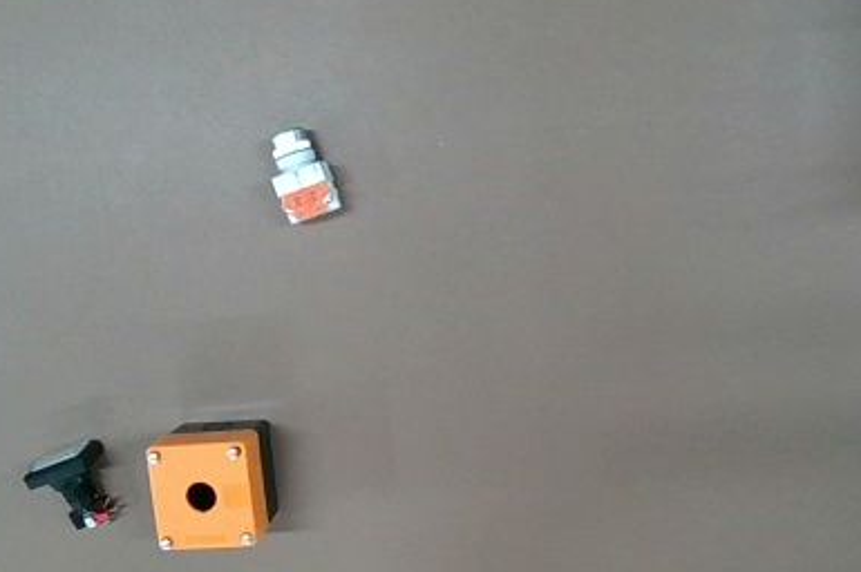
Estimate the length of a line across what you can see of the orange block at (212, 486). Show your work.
True size ≈ 8.9 cm
Edges: (206, 424), (218, 548)
Size in the image = √((218 - 206)² + (548 - 424)²) = 125 px
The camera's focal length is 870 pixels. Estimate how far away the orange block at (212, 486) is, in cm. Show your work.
Distance from the camera = focal length · true size / size in the image = 870 · 8.9 / 125 = 61.9 cm
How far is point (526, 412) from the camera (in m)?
0.655
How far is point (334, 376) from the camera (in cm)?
65.4
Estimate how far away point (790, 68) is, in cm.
60.9
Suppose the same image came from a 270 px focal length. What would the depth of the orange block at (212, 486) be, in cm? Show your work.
Distance from the camera = focal length · true size / size in the image = 270 · 8.9 / 125 = 19.2 cm
